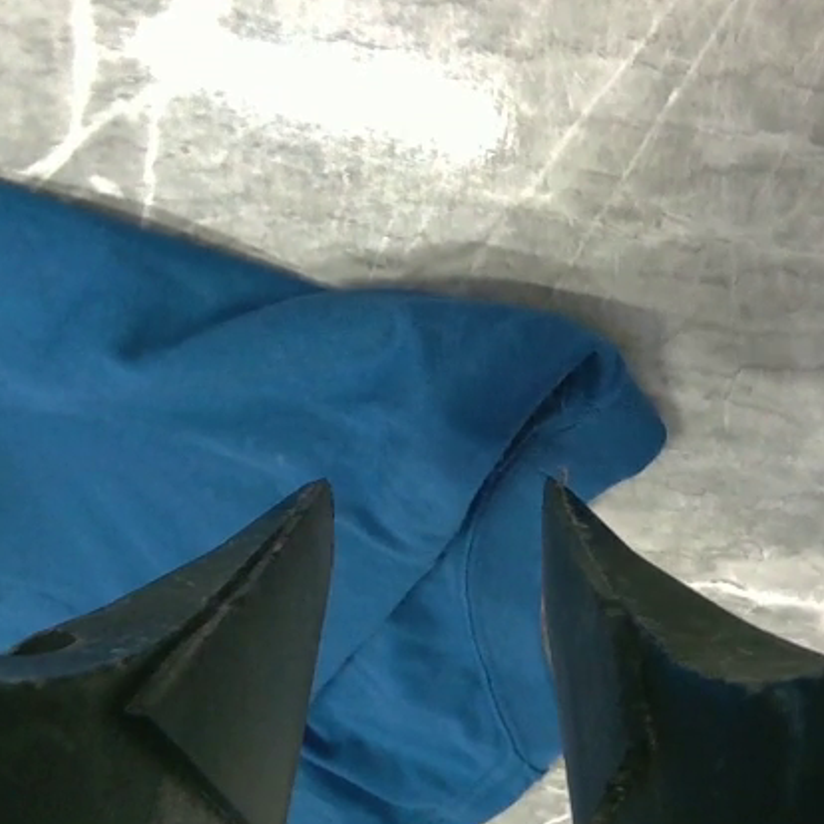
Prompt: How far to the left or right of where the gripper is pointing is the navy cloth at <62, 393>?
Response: 11.8 cm to the left.

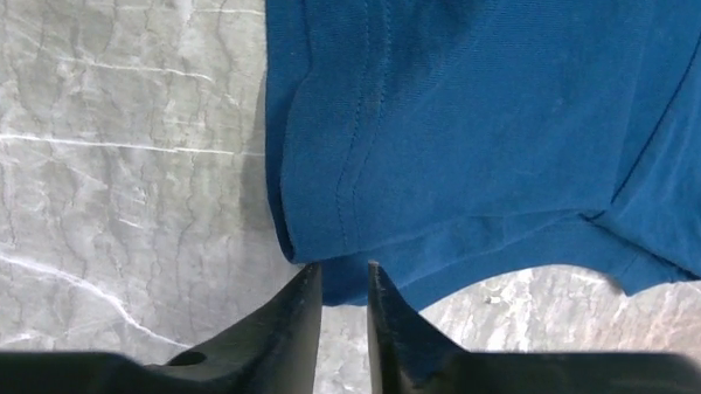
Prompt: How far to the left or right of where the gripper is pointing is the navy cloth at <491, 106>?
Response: 5.0 cm to the right.

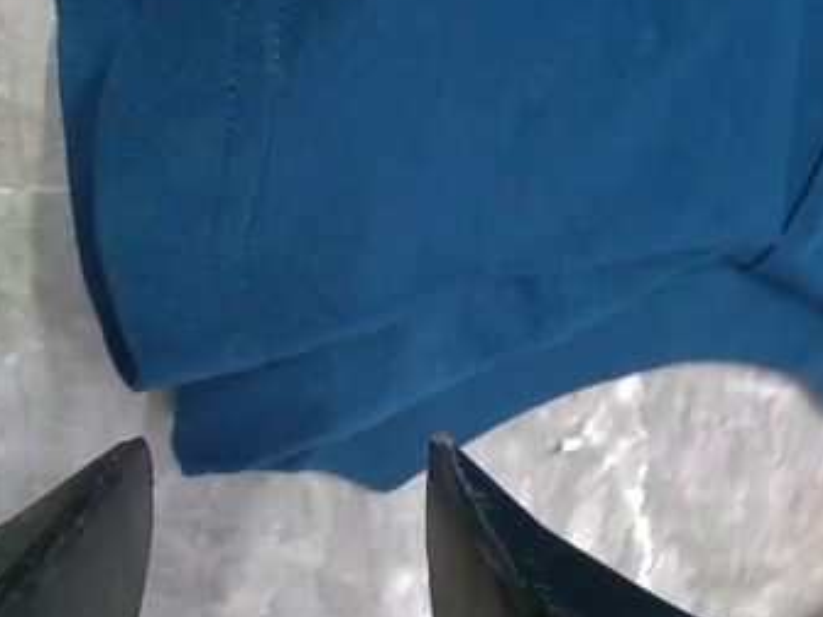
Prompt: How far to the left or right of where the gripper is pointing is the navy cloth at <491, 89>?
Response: 3.5 cm to the right.

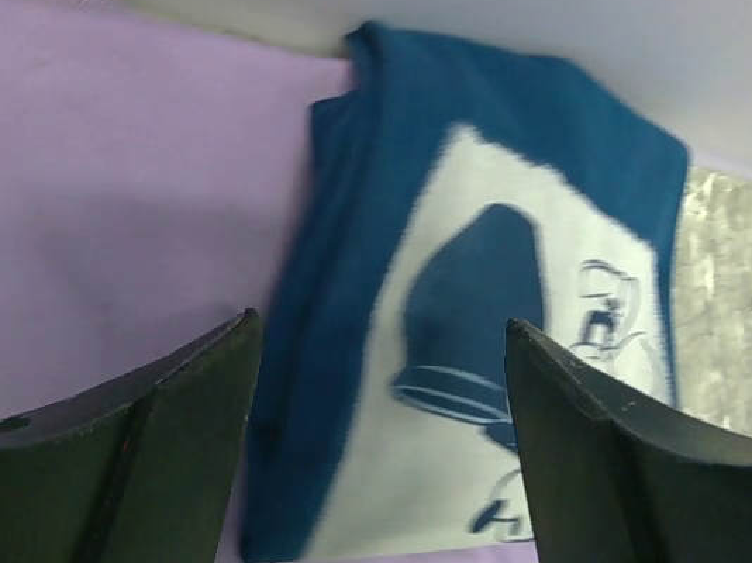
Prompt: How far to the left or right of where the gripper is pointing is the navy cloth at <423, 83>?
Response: 1.1 cm to the right.

